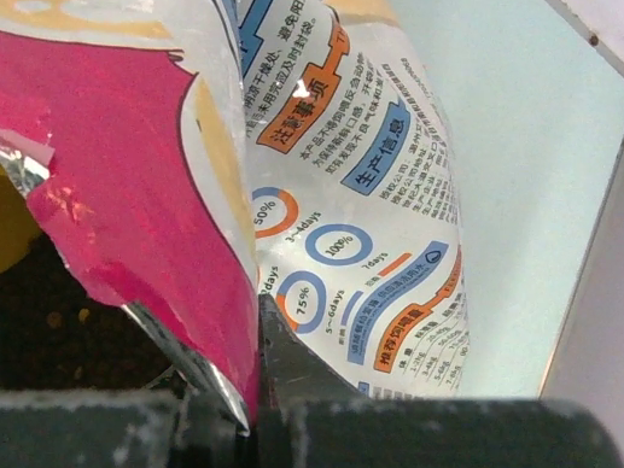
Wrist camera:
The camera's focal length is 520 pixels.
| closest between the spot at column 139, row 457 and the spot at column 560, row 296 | the spot at column 139, row 457 |
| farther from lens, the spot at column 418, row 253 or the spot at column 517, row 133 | the spot at column 517, row 133 |
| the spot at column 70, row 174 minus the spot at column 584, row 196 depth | -46.9 centimetres |
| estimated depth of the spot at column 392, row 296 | 21.1 centimetres |
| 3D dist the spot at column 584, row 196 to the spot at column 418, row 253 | 39.8 centimetres |
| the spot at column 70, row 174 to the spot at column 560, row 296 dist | 53.4 centimetres |
